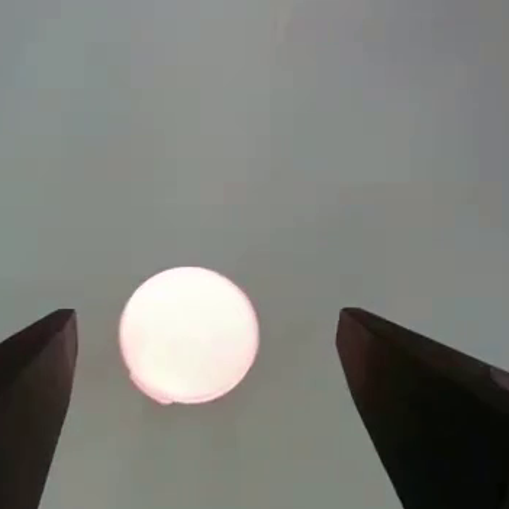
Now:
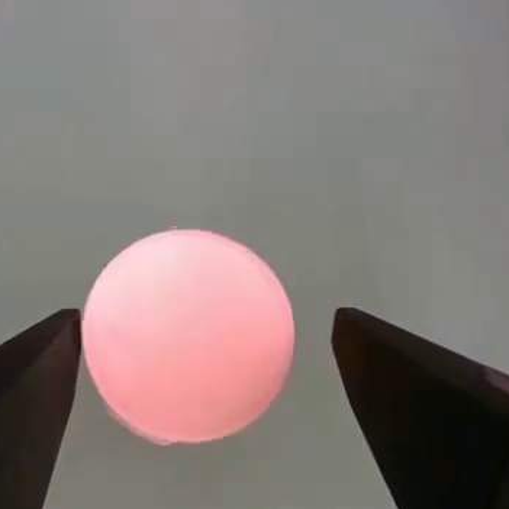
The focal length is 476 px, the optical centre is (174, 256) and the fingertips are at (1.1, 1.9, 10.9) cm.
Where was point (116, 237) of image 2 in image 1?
[147, 264]
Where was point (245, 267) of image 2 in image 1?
[229, 294]
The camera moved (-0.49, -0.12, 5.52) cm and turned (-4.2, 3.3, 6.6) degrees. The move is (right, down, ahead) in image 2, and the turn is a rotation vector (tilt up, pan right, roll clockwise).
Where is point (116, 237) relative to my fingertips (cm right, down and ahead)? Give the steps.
Same point in image 1: (147, 264)
Lens distortion: small
Corrected for the turn = (147, 264) rotated by (4.2, -3.3, -6.6) degrees = (118, 234)
Parallax in y = 234 - 237 = -3 px, too small to triangulate
Depth by eye ≈ 17.5 cm
Right of the camera = (x - centre x) * depth / focal length = (116 - 174) * 17.5 / 476 = -2.1 cm
Down from the camera = (y - centre y) * depth / focal length = (237 - 256) * 17.5 / 476 = -0.7 cm
From the fingertips = (right, down, depth) - fingertips = (-2.1, -0.7, 17.5) - (1.1, 1.9, 10.9) = (-3.2, -2.6, 6.6) cm
Would closing now pinch that exact spot? no
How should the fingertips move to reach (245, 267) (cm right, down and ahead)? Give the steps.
Same point in image 1: (229, 294)
Lens distortion: small
Corrected for the turn = (229, 294) rotated by (4.2, -3.3, -6.6) degrees = (203, 254)
Parallax in x = 203 - 245 = -42 px
Pixels from centre = 203 - 174 = 29 px
Depth = (focal length * move right - pixels from centre * move ahead) / parallax = (476 * (-0.49) - 29 * 5.52) / (-42) = (-233.24 - 160.08) / (-42) = -393.32 / (-42) = 9.4 cm
Right of the camera = (x - centre x) * depth / focal length = (245 - 174) * 9.4 / 476 = 1.4 cm
Down from the camera = (y - centre y) * depth / focal length = (267 - 256) * 9.4 / 476 = 0.2 cm
From the fingertips = (right, down, depth) - fingertips = (1.4, 0.2, 9.4) - (1.1, 1.9, 10.9) = (0.3, -1.7, -1.5) cm
Would closing now pinch that exact spot? no
